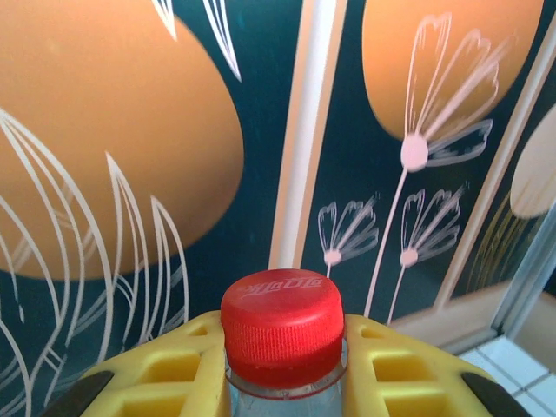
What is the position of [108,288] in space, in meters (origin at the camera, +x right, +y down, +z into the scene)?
(-0.152, 0.071, 0.309)

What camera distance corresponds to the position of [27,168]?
0.239 m

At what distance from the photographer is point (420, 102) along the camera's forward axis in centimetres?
37.8

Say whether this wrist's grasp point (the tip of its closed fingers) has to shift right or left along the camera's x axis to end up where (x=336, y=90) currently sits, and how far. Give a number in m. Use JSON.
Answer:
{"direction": "right", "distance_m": 0.055}

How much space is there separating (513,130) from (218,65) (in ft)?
1.450

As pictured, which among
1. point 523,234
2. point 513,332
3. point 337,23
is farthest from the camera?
point 513,332

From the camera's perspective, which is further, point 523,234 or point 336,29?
point 523,234

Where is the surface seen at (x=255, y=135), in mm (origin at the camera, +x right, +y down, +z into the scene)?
(-18, -67, 307)

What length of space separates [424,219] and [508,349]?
44.3 cm

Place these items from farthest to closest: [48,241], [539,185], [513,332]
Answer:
[513,332] → [539,185] → [48,241]

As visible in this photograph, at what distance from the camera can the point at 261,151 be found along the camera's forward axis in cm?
31.7

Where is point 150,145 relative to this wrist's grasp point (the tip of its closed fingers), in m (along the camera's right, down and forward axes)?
(-0.100, -0.085, 0.176)

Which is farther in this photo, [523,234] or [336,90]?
[523,234]

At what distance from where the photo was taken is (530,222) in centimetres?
64.5

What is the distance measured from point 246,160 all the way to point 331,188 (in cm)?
11.0

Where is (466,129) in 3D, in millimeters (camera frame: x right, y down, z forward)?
(244, -103, 436)

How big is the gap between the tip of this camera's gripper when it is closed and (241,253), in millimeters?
269

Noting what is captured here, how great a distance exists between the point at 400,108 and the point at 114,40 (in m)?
0.280

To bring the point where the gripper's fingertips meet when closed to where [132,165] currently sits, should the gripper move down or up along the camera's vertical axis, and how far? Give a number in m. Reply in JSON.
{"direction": "up", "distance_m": 0.070}

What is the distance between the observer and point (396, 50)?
334mm

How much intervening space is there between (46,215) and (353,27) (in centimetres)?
29.7

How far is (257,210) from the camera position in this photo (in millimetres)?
345

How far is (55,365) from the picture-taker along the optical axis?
0.319 metres

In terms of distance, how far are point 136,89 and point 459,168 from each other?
414 mm

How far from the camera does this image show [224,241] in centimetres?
34.4

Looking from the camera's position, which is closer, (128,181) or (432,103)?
(128,181)

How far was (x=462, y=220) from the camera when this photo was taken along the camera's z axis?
0.530 metres
